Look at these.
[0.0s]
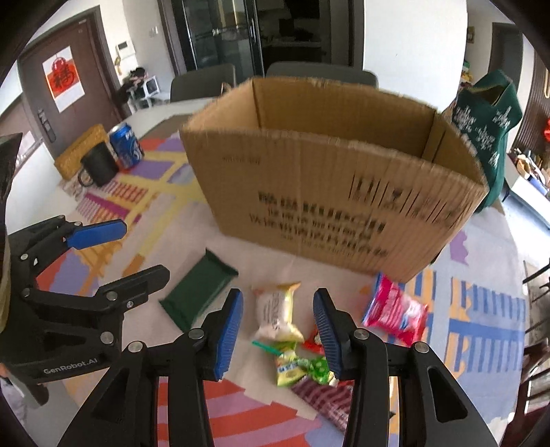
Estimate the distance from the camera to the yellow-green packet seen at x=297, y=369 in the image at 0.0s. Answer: 15.9 centimeters
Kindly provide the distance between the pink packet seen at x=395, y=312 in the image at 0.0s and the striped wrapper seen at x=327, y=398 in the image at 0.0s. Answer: 9.9 centimeters
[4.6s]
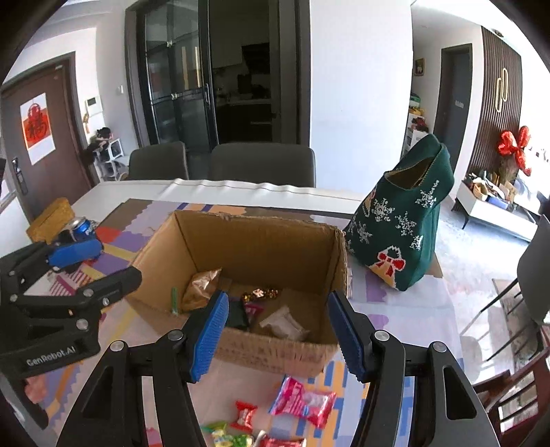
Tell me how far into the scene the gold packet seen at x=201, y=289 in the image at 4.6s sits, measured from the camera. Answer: 30.0 centimeters
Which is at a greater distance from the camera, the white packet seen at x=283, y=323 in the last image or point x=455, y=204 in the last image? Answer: Point x=455, y=204 in the last image
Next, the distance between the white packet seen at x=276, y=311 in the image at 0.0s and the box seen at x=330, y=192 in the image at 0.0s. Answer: 10.8 centimeters
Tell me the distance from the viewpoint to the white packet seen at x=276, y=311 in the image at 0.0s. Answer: 17.6 centimeters
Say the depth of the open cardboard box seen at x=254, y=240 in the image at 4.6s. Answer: 27.9 centimeters
